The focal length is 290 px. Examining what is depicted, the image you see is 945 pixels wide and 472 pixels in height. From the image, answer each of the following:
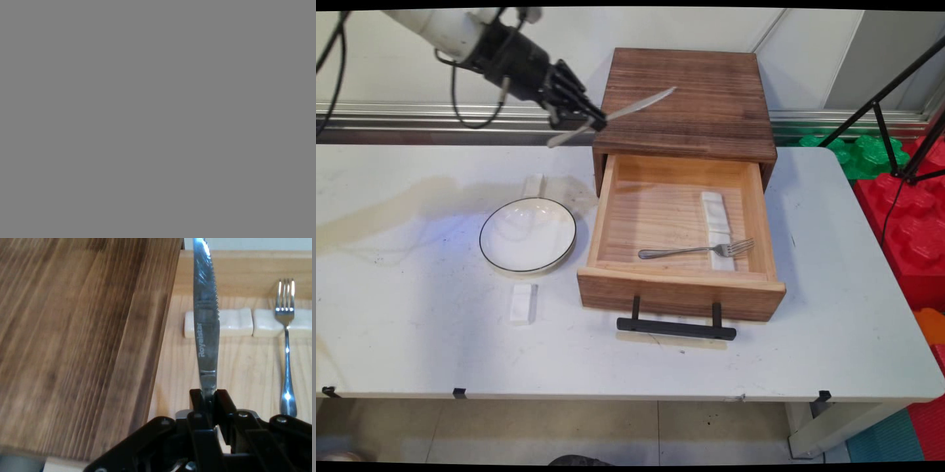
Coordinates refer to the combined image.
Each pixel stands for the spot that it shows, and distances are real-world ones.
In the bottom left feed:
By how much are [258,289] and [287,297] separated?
5.1 cm

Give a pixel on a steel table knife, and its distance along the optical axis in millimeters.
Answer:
(206, 320), 168 millimeters

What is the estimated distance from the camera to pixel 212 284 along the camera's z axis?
6.45 inches

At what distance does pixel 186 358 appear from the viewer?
47.1 cm

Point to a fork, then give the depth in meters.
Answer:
[287, 336], 0.451 meters

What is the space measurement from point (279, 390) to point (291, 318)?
0.366 ft

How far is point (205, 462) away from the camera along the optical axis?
3.76 inches

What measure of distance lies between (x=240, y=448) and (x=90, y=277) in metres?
0.375

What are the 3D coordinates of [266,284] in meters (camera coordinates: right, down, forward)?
(0.175, -0.113, 0.476)

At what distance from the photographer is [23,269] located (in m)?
0.471

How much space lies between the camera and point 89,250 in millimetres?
466

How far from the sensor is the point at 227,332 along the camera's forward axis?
46.8 cm

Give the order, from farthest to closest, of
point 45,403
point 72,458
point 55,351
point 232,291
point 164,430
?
point 232,291 → point 55,351 → point 45,403 → point 72,458 → point 164,430

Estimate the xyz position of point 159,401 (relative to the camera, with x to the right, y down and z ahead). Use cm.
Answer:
(0.5, 7.1, 44.5)

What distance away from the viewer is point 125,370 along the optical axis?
35.4cm

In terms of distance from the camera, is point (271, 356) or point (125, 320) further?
point (271, 356)

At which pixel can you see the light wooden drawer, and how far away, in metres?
[243, 267], 0.457 metres

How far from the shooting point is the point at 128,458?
105 mm

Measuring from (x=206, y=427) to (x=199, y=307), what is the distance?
0.237 feet

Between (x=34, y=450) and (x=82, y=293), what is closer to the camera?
(x=34, y=450)
